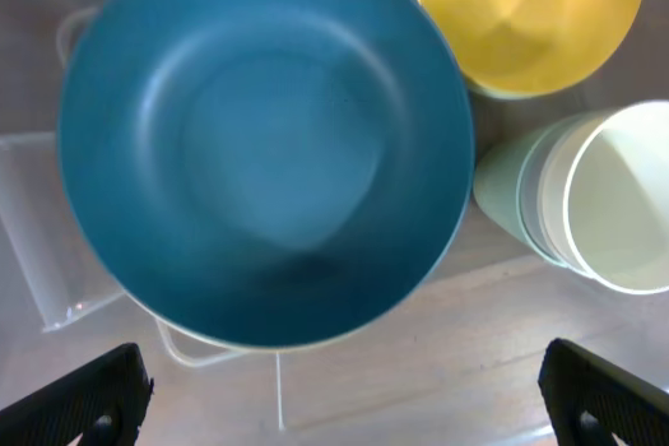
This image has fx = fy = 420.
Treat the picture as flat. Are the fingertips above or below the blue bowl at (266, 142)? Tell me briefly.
In the picture, the fingertips are below the blue bowl at (266, 142).
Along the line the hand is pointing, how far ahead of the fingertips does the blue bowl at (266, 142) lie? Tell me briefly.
17.7 cm or so.
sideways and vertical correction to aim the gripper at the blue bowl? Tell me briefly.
Roughly 5.0 cm to the left and 0.2 cm up.
